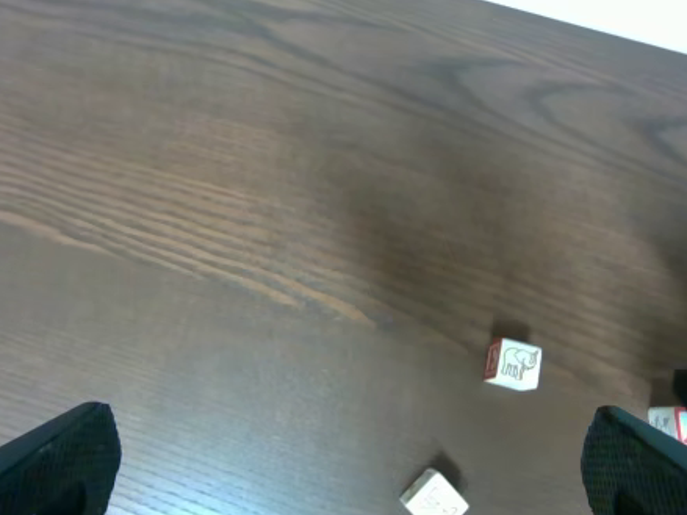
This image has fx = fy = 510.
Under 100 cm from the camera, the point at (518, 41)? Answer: yep
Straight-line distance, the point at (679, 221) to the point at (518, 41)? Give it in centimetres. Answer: Roughly 22.5 cm in a straight line.
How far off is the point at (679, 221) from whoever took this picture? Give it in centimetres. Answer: That's 44.3 cm.
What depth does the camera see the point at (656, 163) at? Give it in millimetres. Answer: Around 459 mm.
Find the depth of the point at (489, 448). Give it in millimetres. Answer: 374 mm, roughly.
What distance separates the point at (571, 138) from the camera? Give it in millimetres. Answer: Close to 461 mm.
